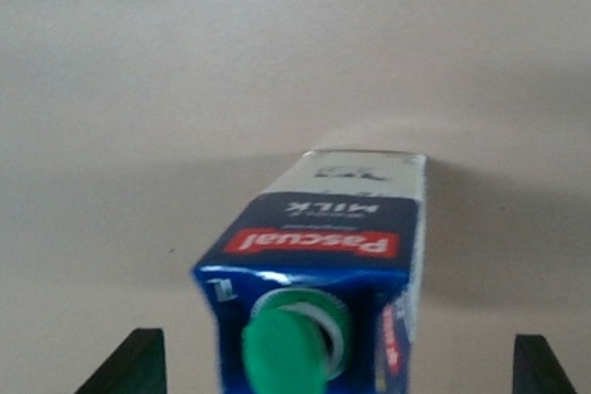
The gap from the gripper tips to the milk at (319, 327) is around 1.5 centimetres.
